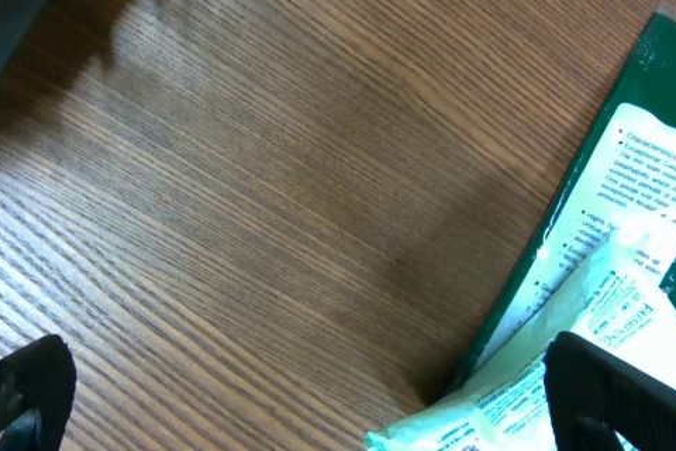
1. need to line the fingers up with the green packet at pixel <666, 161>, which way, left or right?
right
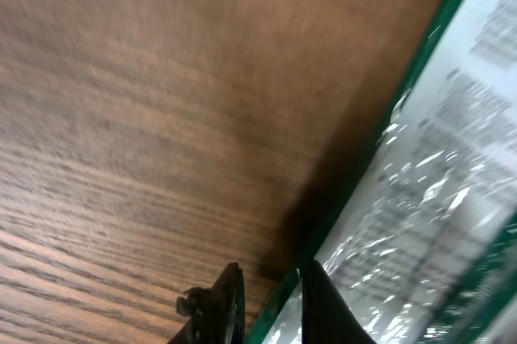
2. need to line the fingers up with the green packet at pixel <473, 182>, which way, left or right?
right
